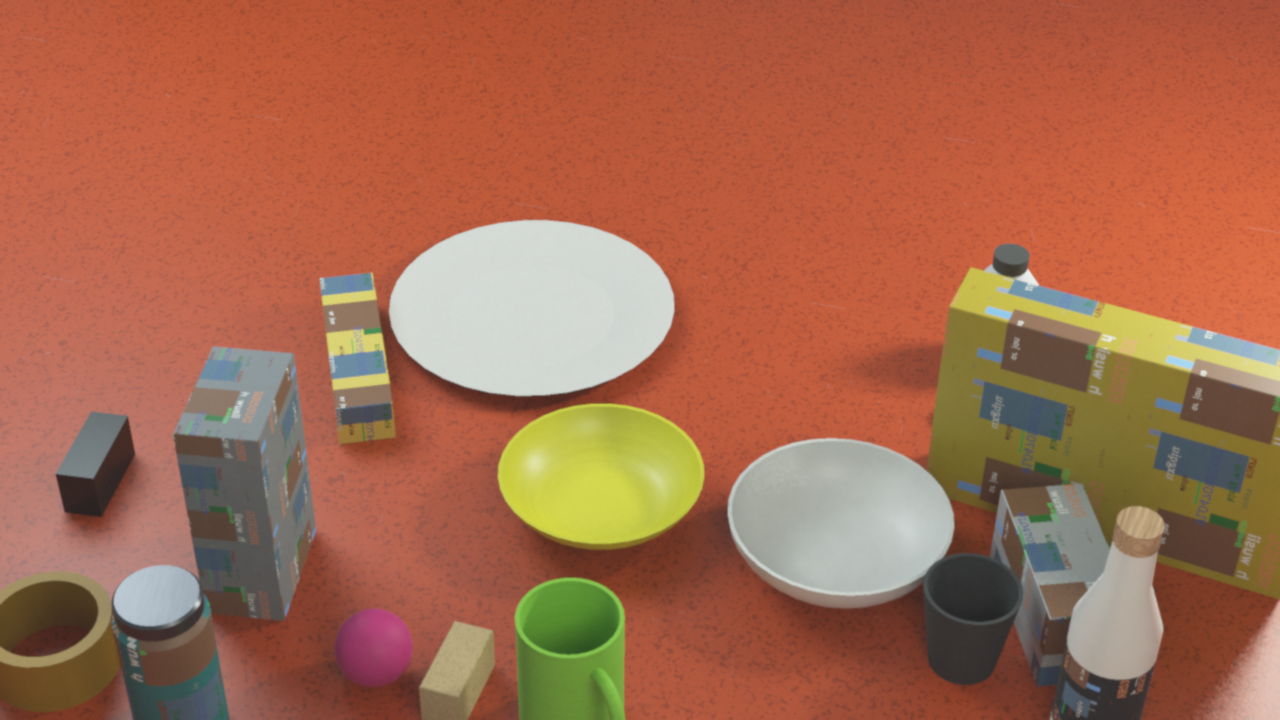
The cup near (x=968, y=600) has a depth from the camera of 1.51 meters.
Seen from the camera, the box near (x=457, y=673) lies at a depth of 1.45 meters.
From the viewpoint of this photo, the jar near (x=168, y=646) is 1.36 meters away.
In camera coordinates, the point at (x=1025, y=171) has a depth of 2.02 meters.
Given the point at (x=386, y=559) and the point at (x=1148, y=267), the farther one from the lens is the point at (x=1148, y=267).
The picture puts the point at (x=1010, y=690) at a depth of 1.49 meters.
